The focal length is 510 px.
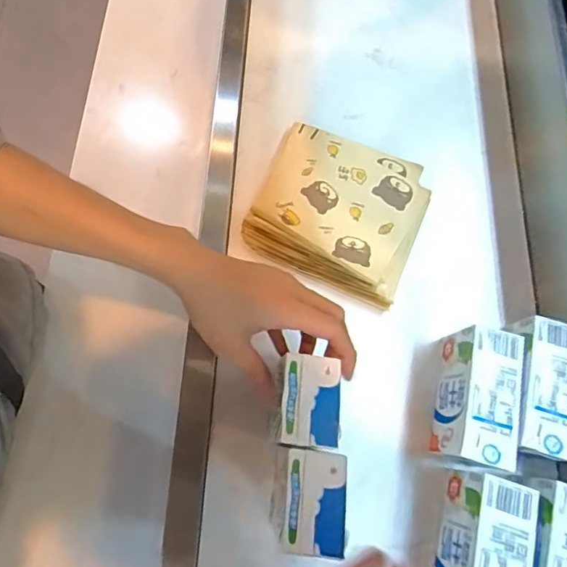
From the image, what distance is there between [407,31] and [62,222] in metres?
0.491

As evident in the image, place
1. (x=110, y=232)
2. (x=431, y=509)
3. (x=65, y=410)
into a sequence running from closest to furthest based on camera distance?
(x=110, y=232)
(x=431, y=509)
(x=65, y=410)

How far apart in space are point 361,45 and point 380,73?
43 millimetres

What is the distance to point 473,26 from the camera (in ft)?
2.015

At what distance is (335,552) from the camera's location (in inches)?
14.19

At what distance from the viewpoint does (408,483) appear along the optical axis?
1.568ft

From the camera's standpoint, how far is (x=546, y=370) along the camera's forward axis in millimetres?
450

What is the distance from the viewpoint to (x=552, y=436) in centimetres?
43.9

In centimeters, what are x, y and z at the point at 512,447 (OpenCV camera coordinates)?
(17.2, 12.3, 43.4)

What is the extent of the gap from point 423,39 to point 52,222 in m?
0.500

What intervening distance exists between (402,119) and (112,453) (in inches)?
20.79

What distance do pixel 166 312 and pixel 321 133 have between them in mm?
273

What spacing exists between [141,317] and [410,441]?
0.317 metres

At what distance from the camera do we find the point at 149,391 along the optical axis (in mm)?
568

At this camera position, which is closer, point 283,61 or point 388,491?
point 388,491

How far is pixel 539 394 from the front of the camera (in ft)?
1.457

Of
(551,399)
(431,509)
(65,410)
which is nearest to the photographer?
(551,399)

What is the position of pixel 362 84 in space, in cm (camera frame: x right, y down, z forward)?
(9.8, -25.5, 64.7)

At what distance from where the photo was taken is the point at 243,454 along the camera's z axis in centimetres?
46.5

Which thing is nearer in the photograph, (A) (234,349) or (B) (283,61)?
(A) (234,349)

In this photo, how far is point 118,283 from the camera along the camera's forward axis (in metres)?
0.614

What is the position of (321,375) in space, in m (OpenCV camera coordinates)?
(0.026, 0.067, 0.390)

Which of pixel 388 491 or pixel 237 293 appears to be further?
pixel 388 491
